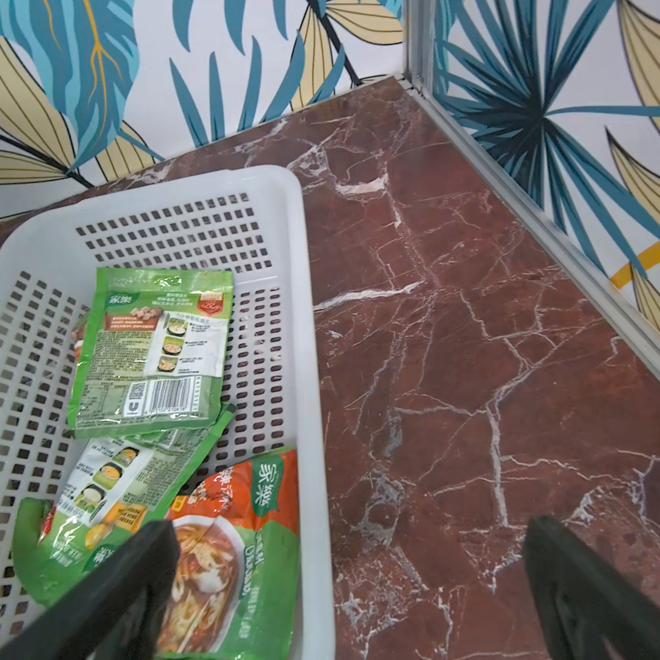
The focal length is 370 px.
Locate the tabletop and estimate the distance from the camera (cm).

(458,342), 33.6 centimeters

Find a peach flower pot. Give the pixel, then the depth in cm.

no peach flower pot visible

